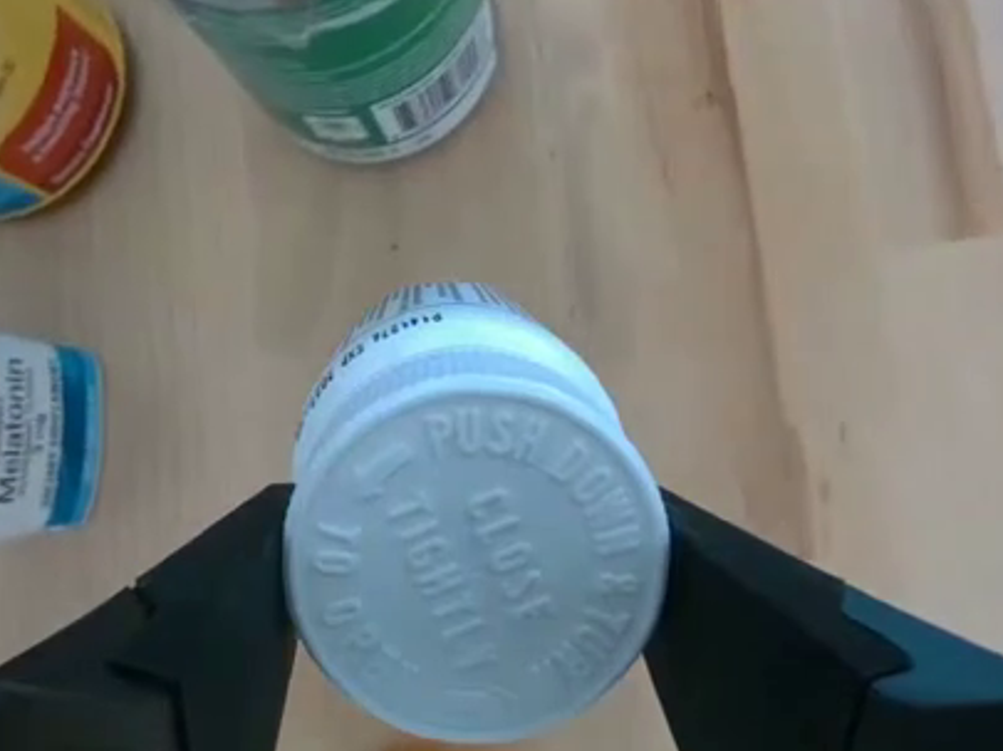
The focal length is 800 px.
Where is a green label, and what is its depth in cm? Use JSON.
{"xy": [365, 63], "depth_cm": 14.9}
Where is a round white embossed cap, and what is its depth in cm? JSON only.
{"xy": [481, 534], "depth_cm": 8.3}
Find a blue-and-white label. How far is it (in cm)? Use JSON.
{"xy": [30, 457], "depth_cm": 18.3}
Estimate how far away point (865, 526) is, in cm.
31.1
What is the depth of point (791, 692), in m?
0.07
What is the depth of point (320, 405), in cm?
9.8
